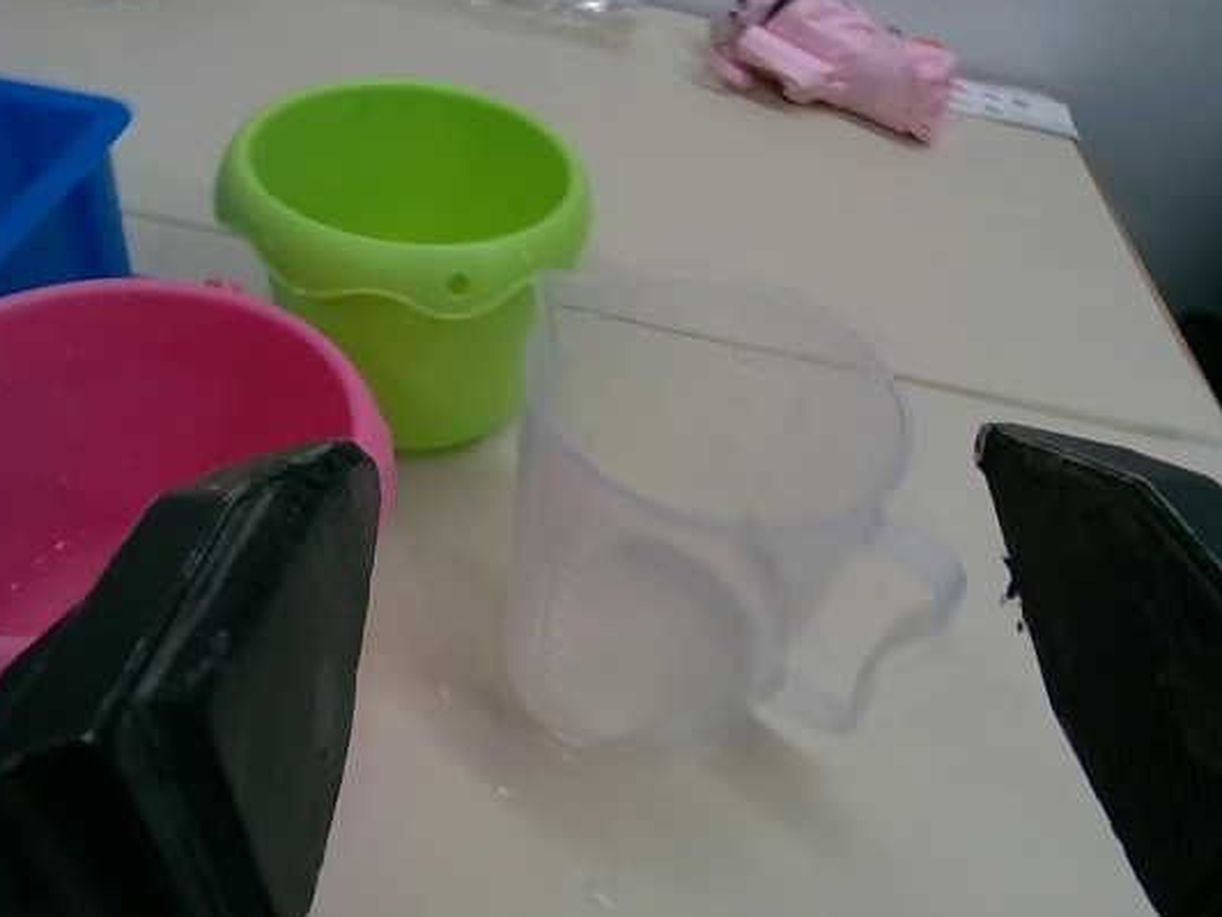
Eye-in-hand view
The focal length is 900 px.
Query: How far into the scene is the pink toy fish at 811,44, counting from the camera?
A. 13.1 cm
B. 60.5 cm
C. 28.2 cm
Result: B
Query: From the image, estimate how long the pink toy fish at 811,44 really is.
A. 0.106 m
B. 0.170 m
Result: B
